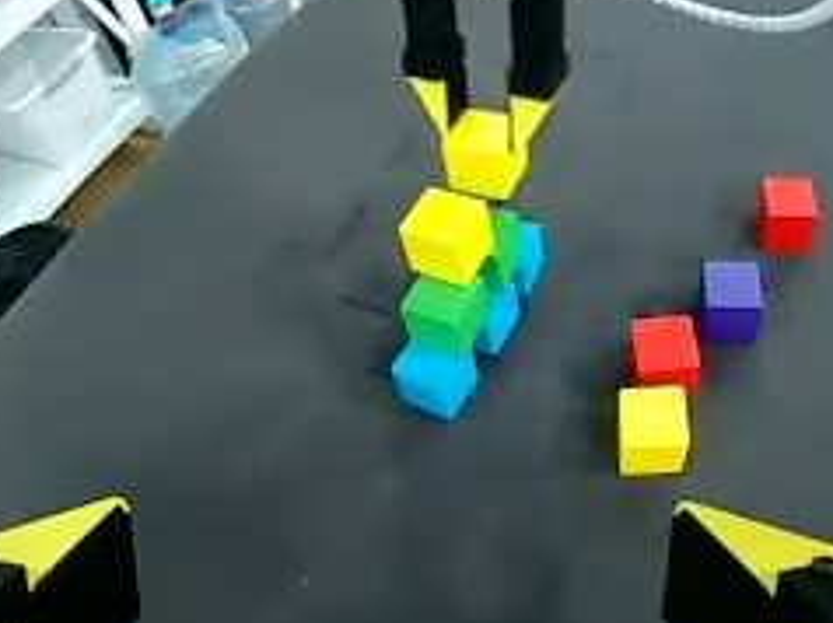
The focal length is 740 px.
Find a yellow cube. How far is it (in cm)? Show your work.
Position in the image: (446, 229)
Opposite edges: (404, 224), (492, 250)
Size in pixels = sqrt((492 - 404)^2 + (250 - 224)^2) = 92 px
Actual size: about 4.2 cm
Depth = focal length * actual size / size in pixels = 740 * 4.2 / 92 = 33.8 cm
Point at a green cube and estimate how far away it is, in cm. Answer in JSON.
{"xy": [446, 313], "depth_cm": 33.7}
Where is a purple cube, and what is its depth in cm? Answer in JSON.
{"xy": [733, 306], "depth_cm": 33.3}
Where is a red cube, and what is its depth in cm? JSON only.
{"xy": [663, 341], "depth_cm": 33.2}
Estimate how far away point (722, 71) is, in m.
0.496
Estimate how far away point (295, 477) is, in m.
0.363
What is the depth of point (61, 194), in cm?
167.4
